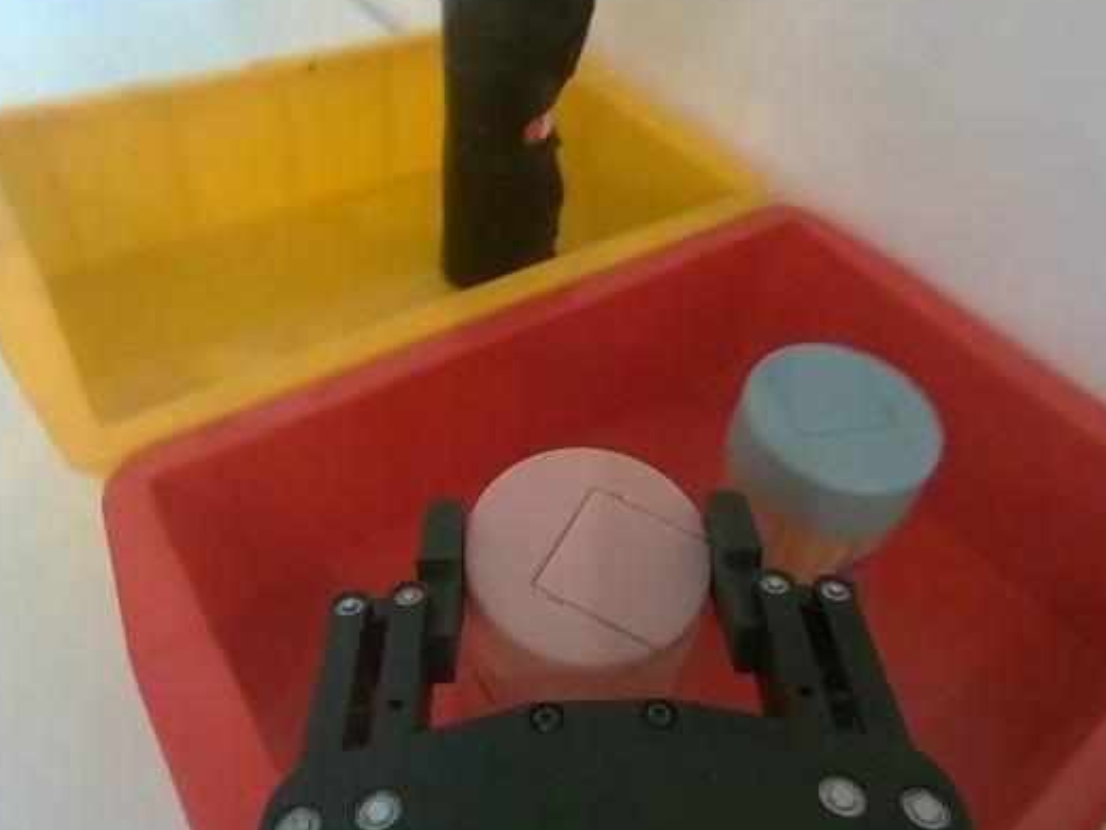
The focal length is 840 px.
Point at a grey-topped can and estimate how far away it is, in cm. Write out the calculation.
Position in the image: (832, 439)
Opposite edges: (742, 392), (925, 484)
Span in the image = √((925 - 742)² + (484 - 392)²) = 205 px
Actual span ≈ 4.6 cm
Depth = focal length × actual span / span in the image = 840 × 4.6 / 205 = 18.8 cm
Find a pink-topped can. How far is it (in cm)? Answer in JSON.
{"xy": [588, 567], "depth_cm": 16.2}
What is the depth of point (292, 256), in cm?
36.4
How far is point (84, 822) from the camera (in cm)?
19.9
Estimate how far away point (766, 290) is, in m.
0.304
